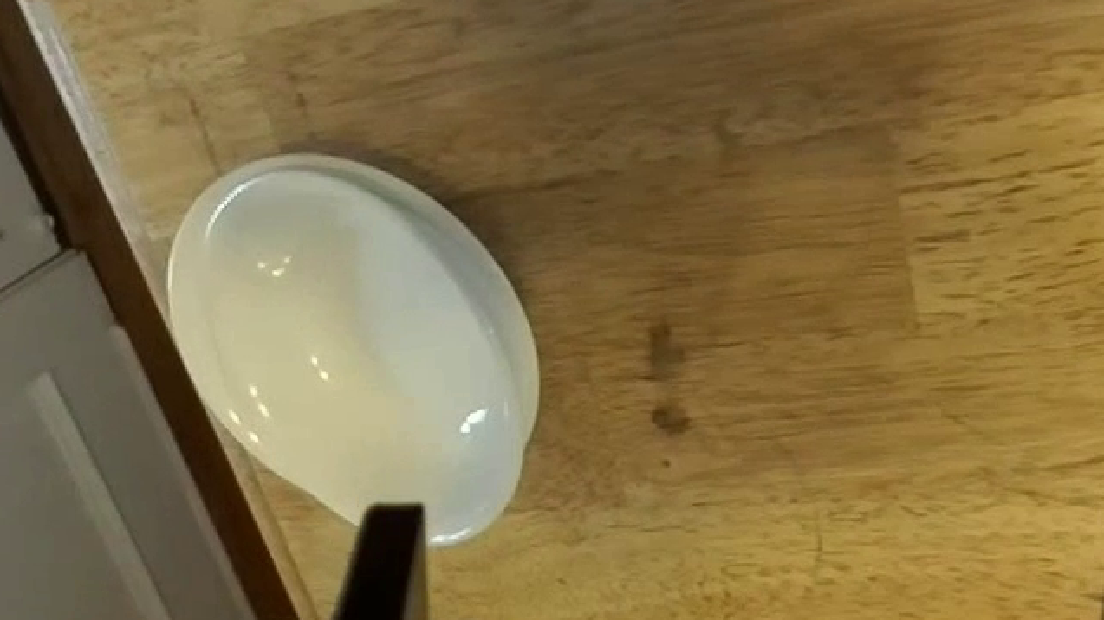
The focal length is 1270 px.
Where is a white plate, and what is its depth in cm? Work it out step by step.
Location: (352, 333)
Opposite edges: (182, 223), (522, 446)
Span in the image = √((522 - 182)² + (446 - 223)²) = 407 px
True span ≈ 13.4 cm
Depth = focal length · true span / span in the image = 1270 · 13.4 / 407 = 41.8 cm
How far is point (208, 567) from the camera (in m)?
1.944
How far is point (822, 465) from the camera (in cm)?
42.6
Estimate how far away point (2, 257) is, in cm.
162.3
